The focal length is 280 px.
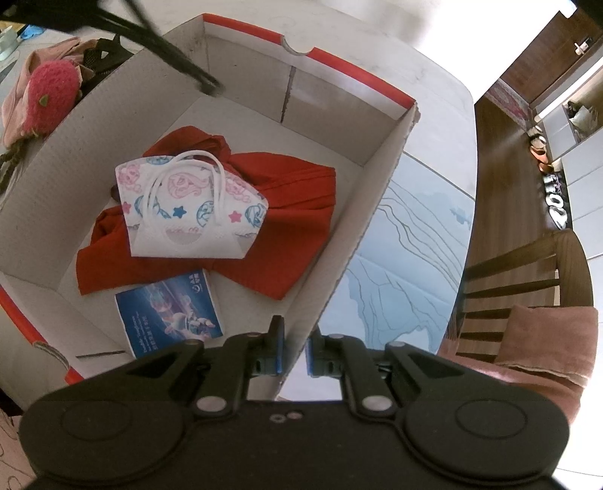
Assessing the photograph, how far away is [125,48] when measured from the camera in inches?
10.73

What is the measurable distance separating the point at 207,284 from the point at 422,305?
200 mm

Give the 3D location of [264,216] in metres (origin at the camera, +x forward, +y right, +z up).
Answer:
(0.199, -0.024, 0.031)

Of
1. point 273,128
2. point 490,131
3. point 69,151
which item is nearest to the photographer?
point 69,151

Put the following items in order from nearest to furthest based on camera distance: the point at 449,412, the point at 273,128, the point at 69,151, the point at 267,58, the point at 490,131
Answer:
the point at 449,412 < the point at 69,151 < the point at 267,58 < the point at 273,128 < the point at 490,131

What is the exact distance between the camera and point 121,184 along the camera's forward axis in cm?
15.7

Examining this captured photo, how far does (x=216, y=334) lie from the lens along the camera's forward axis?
0.622 ft

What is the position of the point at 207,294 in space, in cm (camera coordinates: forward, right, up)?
(19.1, -6.5, -2.5)

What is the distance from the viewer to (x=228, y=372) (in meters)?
0.070

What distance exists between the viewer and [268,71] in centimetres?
21.1

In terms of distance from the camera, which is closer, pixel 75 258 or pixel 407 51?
pixel 75 258

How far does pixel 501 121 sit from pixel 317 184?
2309 millimetres

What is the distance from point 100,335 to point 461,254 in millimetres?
369

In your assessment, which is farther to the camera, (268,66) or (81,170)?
(268,66)

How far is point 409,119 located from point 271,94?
0.139 m

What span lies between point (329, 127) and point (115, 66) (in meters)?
0.305

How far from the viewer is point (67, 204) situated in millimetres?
169

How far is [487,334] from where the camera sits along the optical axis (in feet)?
1.683

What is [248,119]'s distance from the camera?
0.266m

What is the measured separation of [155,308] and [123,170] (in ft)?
0.330

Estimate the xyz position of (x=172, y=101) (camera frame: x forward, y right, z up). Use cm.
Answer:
(22.7, -12.6, 15.8)

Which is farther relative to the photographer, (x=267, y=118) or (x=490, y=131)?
(x=490, y=131)

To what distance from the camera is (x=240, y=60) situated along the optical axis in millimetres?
210
